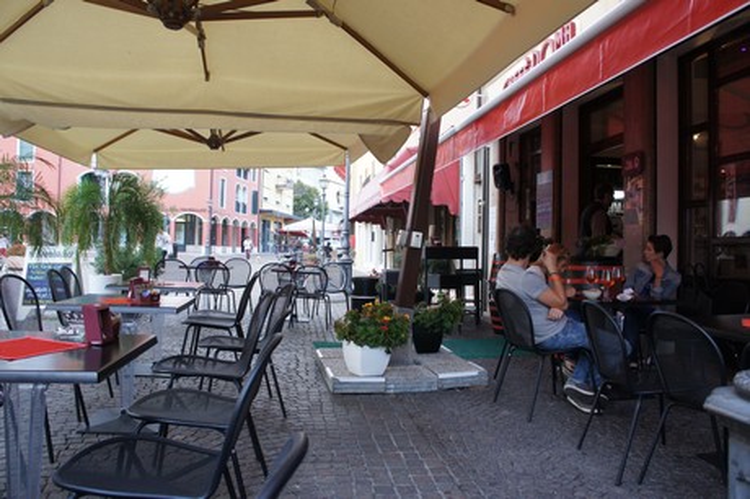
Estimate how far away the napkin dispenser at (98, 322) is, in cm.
206.0
